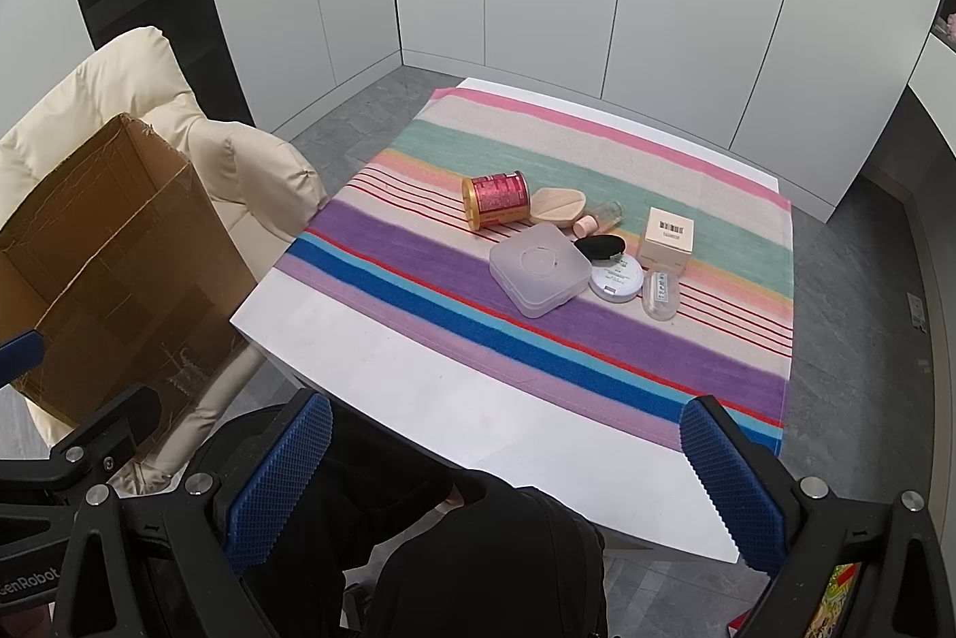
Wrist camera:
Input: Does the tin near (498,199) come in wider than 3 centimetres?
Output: yep
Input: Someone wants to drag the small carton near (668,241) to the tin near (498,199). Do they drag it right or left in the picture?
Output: left
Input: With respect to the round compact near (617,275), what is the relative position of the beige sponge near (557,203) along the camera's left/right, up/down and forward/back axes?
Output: 5.4 centimetres left, 7.8 centimetres up, 4.8 centimetres forward
